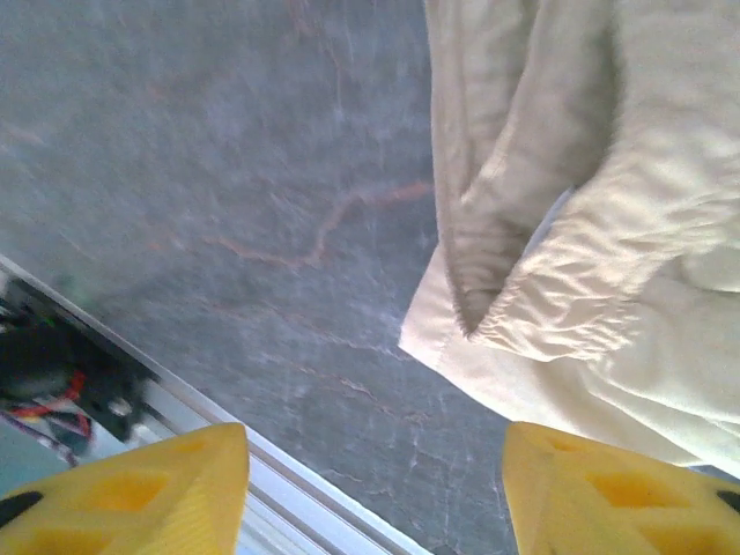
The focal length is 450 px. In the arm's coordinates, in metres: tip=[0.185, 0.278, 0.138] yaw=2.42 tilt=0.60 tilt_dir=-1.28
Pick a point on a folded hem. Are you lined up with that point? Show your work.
Folded hem: at (578, 253)
Where the gripper would land if lowered straight down: (477, 352)
Error right in the image ≈ 0.030 m
Error up in the image ≈ 0.036 m
Image right, in the arm's axes = (cos(yaw), sin(yaw)) = (cos(2.42), sin(2.42)) = (-0.751, 0.661)
Image up, in the arm's axes = (-sin(yaw), cos(yaw)) = (-0.661, -0.751)
Move = error right · image right + error up · image up = 0.030 · (-0.751, 0.661) + 0.036 · (-0.661, -0.751) = (-0.046, -0.007) m
New position = tip + move = (0.185, 0.278) + (-0.046, -0.007) = (0.139, 0.271) m
Length of the move = √((-0.046)² + (-0.007)²) = 0.047 m
Lined up (within 0.02 m)? 0.047 ≥ 0.02, so no
